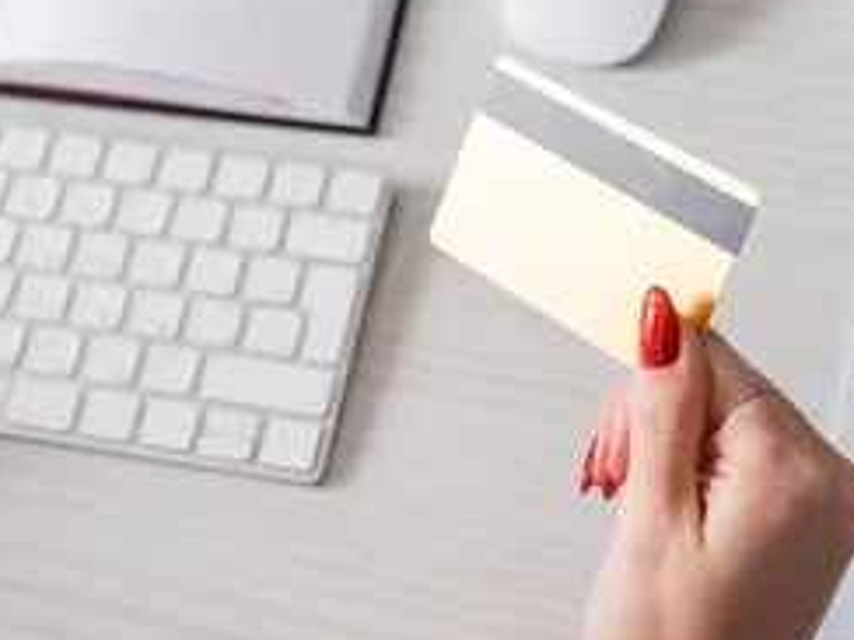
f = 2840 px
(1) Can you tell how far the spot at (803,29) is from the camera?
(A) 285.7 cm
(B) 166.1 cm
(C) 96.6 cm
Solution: C
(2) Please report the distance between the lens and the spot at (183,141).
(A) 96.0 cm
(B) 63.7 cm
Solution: A
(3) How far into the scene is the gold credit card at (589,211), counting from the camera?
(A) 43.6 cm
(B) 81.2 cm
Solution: B
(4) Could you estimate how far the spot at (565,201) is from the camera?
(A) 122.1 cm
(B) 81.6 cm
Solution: B
